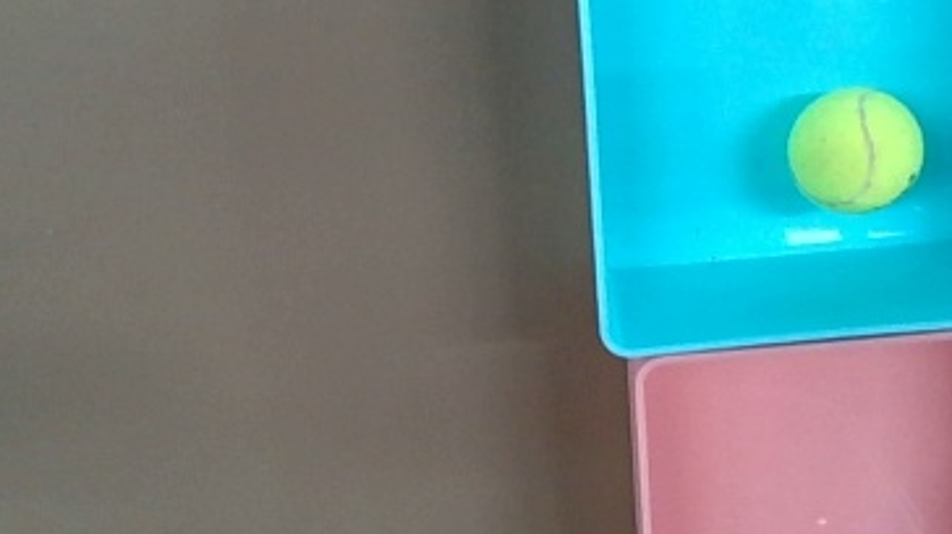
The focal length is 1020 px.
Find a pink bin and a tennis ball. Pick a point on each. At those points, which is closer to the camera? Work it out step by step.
Pink bin: at (903, 501), depth ≈ 61.4 cm
Tennis ball: at (856, 142), depth ≈ 49.9 cm
Compare the depths: 49.9 < 61.4
Closer to the camera: tennis ball
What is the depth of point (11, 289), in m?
0.593
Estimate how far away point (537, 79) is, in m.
0.553
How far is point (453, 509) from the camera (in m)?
0.625
